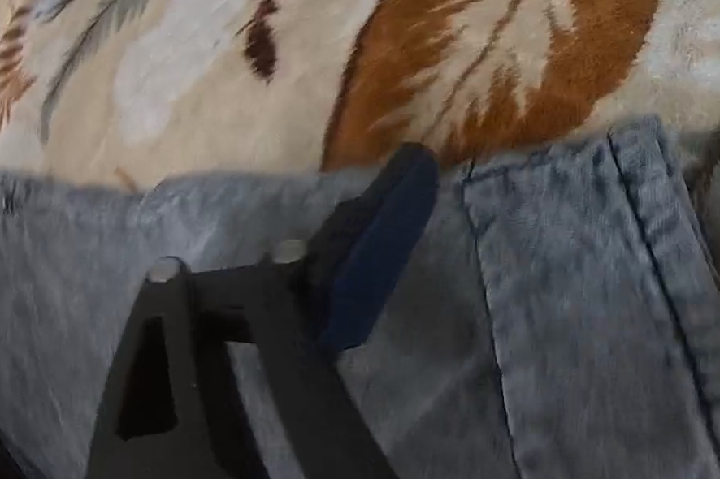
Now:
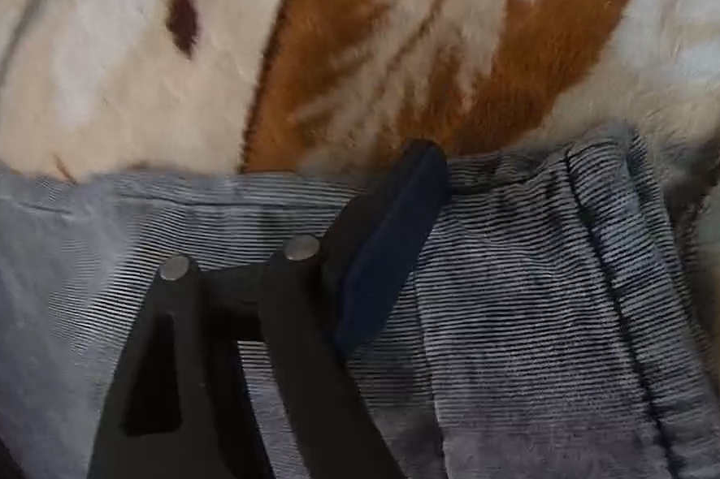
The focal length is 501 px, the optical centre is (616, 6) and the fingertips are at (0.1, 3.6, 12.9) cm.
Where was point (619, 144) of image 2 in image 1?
[650, 124]
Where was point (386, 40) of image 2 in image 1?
[452, 64]
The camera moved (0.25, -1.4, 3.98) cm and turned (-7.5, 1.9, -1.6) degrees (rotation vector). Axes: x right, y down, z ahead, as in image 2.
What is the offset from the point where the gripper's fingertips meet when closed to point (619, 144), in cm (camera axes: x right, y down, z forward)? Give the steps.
Match in image 1: (650, 124)
Lens distortion: small
With the camera's turn undone = (650, 124) rotated by (7.5, -1.9, 1.6) degrees = (630, 57)
Disparity in y = 57 - 144 = -87 px
Pixels from centre = 57 - 6 = 51 px
Depth = (focal length * move down - pixels from centre * move ahead) / disparity = (501 * (-1.4) - 51 * 3.98) / (-87) = (-701.4 - 202.98) / (-87) = -904.38 / (-87) = 10.4 cm
Right of the camera = (x - centre x) * depth / focal length = (619 - 616) * 10.4 / 501 = 0.1 cm
Down from the camera = (y - centre y) * depth / focal length = (144 - 6) * 10.4 / 501 = 2.9 cm
From the fingertips = (right, down, depth) - fingertips = (0.1, 2.9, 10.4) - (0.1, 3.6, 12.9) = (0.0, -0.7, -2.5) cm
Would the fingertips close on that exact spot? maybe
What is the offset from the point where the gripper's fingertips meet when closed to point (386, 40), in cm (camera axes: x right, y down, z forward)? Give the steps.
Match in image 1: (452, 64)
Lens distortion: too large to triangulate
Depth: about 14.5 cm
Right of the camera: about -7.2 cm
Down from the camera: about 1.0 cm
From the fingertips = (right, down, depth) - fingertips = (-7.2, 1.0, 14.5) - (0.1, 3.6, 12.9) = (-7.3, -2.6, 1.6) cm
Would the fingertips close on that exact spot? no
